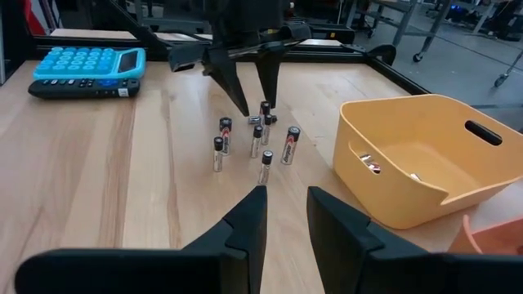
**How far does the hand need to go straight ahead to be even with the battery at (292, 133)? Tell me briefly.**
Around 19.3 centimeters to go.

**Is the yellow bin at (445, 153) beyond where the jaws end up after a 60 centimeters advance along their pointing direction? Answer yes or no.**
No.

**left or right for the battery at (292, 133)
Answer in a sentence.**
I'm going with right.

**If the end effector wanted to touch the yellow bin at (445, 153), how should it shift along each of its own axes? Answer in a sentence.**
The gripper should go 24.6 centimeters to the right, 8.1 centimeters down and 24.7 centimeters forward.

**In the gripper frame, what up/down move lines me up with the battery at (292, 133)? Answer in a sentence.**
For the arm to point straight at the battery at (292, 133), its up/down shift in the end effector's frame is 3.5 centimeters down.

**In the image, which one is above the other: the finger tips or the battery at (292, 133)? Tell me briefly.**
In the image, the battery at (292, 133) is above the finger tips.

